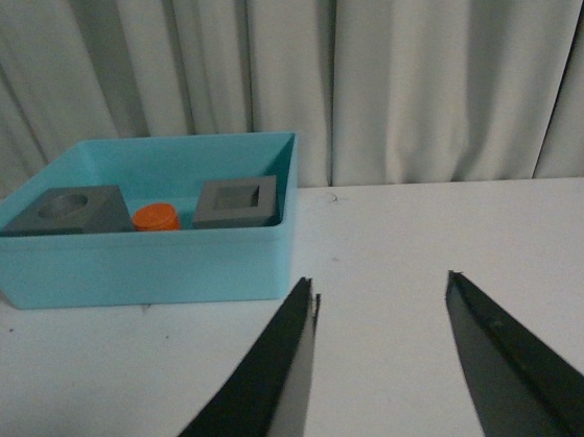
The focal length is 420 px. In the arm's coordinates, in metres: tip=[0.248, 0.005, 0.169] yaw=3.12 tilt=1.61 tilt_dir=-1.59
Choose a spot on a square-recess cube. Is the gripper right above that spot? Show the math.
Square-recess cube: at (238, 202)
Where the gripper would land: below the picture
Gap right in the picture ≈ -0.118 m
Gap up in the picture ≈ 0.342 m
Picture right, in the arm's axes = (cos(yaw), sin(yaw)) = (cos(3.12), sin(3.12)) = (-1.000, 0.022)
Picture up, in the arm's axes = (-sin(yaw), cos(yaw)) = (-0.022, -1.000)
Move = gap right × picture right + gap up × picture up = -0.118 × (-1.000, 0.022) + 0.342 × (-0.022, -1.000) = (0.110, -0.345) m
Goal = tip + move = (0.248, 0.005) + (0.110, -0.345) = (0.358, -0.340) m
Distance to move = √(0.110² + (-0.345)²) = 0.362 m
Lined up (within 0.02 m)? 0.362 ≥ 0.02, so no
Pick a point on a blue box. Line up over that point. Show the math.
Blue box: at (187, 265)
Where the gripper would land: below the picture
Gap right in the picture ≈ -0.159 m
Gap up in the picture ≈ 0.259 m
Picture right, in the arm's axes = (cos(yaw), sin(yaw)) = (cos(3.12), sin(3.12)) = (-1.000, 0.022)
Picture up, in the arm's axes = (-sin(yaw), cos(yaw)) = (-0.022, -1.000)
Move = gap right × picture right + gap up × picture up = -0.159 × (-1.000, 0.022) + 0.259 × (-0.022, -1.000) = (0.153, -0.262) m
Goal = tip + move = (0.248, 0.005) + (0.153, -0.262) = (0.401, -0.257) m
Distance to move = √(0.153² + (-0.262)²) = 0.303 m
Lined up before moving (within 0.02 m)? 0.303 ≥ 0.02, so no
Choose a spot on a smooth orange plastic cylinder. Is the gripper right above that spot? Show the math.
Smooth orange plastic cylinder: at (157, 217)
Where the gripper would land: below the picture
Gap right in the picture ≈ -0.204 m
Gap up in the picture ≈ 0.313 m
Picture right, in the arm's axes = (cos(yaw), sin(yaw)) = (cos(3.12), sin(3.12)) = (-1.000, 0.022)
Picture up, in the arm's axes = (-sin(yaw), cos(yaw)) = (-0.022, -1.000)
Move = gap right × picture right + gap up × picture up = -0.204 × (-1.000, 0.022) + 0.313 × (-0.022, -1.000) = (0.197, -0.317) m
Goal = tip + move = (0.248, 0.005) + (0.197, -0.317) = (0.445, -0.312) m
Distance to move = √(0.197² + (-0.317)²) = 0.373 m
Lined up (within 0.02 m)? 0.373 ≥ 0.02, so no
